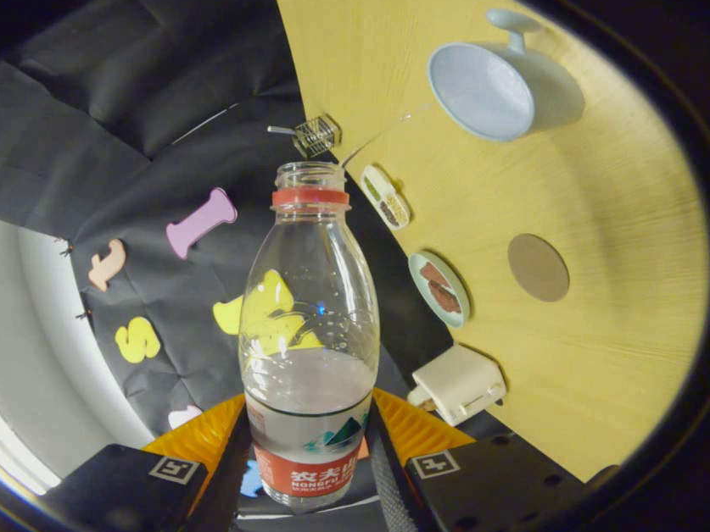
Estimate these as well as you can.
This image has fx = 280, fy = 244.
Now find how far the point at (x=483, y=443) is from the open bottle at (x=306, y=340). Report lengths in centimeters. The estimated distance from the point at (x=483, y=443) to the open bottle at (x=306, y=340) is 8.0 cm.
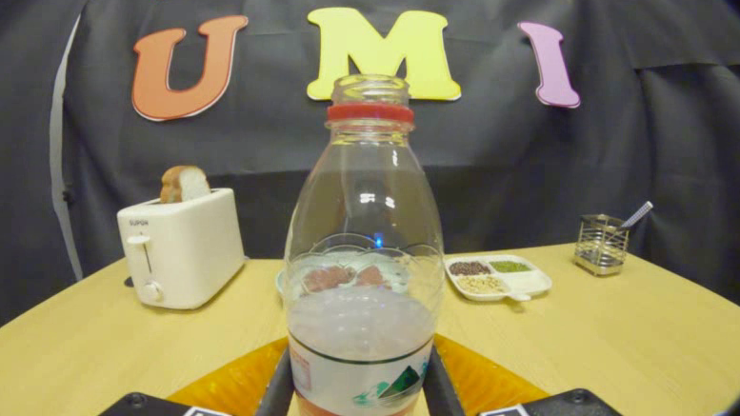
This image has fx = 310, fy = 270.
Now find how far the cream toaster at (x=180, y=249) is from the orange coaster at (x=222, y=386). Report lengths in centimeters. The estimated distance from the cream toaster at (x=180, y=249) to the orange coaster at (x=222, y=386) is 31.0 cm.
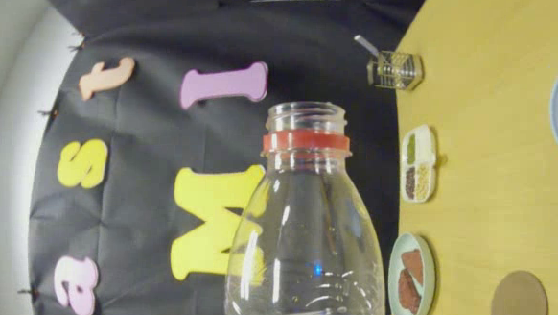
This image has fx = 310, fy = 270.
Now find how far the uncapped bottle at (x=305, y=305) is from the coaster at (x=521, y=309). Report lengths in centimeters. The estimated distance from the uncapped bottle at (x=305, y=305) to the coaster at (x=521, y=309) is 30.6 cm.
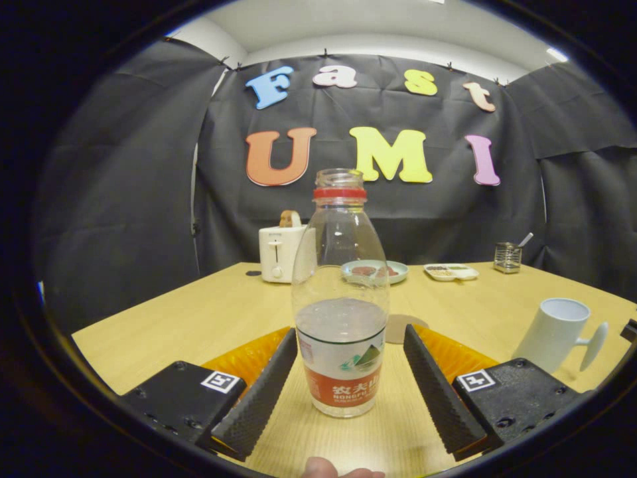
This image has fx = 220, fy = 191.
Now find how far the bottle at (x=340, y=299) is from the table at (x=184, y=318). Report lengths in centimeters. The estimated distance from the bottle at (x=340, y=299) to the table at (x=184, y=318) is 38.0 cm.
